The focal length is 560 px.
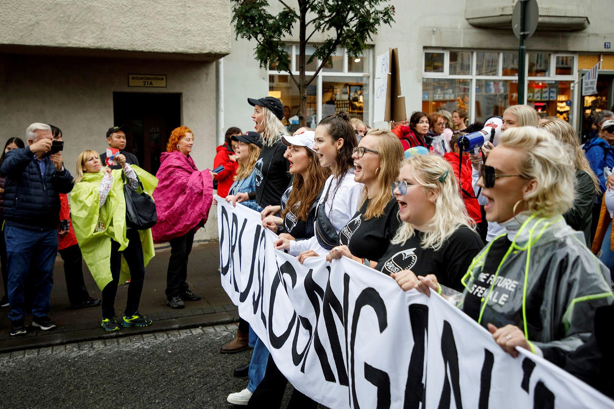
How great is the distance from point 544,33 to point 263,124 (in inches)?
421

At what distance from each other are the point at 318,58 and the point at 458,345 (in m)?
7.60

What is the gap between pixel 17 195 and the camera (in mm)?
5773

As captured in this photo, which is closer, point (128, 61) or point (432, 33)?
point (128, 61)

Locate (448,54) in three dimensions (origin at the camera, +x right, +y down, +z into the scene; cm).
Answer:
(336, -356, 1332)

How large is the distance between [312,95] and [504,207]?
10.7m

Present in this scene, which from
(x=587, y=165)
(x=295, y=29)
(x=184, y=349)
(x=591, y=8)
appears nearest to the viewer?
(x=587, y=165)

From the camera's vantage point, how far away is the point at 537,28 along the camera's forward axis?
44.3ft

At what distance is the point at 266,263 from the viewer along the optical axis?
160 inches

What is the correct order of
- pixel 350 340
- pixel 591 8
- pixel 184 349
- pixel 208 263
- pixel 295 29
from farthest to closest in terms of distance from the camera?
pixel 591 8 > pixel 295 29 > pixel 208 263 > pixel 184 349 > pixel 350 340

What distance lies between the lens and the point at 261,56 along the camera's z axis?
8.70m

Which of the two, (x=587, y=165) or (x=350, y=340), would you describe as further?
(x=587, y=165)

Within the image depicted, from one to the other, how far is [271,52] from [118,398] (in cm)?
580

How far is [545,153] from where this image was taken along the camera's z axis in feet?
6.40

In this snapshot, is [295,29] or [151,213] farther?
[295,29]

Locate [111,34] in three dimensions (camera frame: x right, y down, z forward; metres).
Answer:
(-3.08, -2.68, 8.85)

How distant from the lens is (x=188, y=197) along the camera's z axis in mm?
6656

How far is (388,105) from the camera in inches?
287

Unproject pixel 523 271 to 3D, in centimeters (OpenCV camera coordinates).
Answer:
(73, 22, 189)

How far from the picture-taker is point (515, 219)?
2.00 metres

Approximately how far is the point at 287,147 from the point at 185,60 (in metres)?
6.74

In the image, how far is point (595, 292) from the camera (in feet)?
5.65

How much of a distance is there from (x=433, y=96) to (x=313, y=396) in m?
11.1
